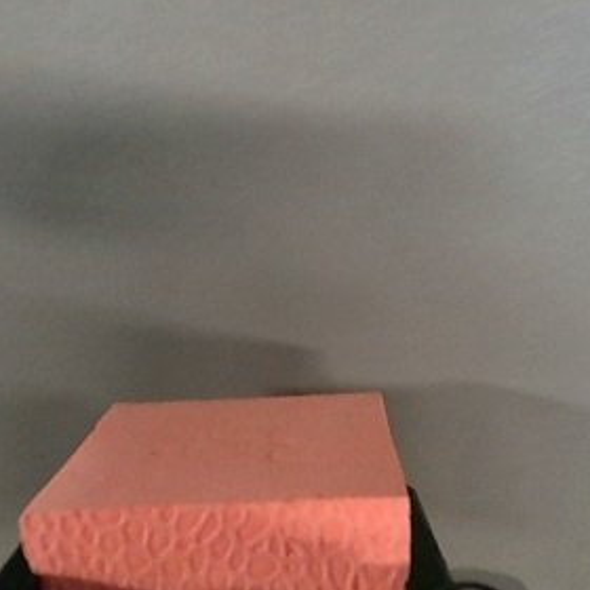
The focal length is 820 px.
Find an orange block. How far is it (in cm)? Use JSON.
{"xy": [218, 544], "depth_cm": 11.8}
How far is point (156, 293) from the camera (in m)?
0.227
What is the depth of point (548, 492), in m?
0.212
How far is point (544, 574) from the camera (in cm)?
21.5
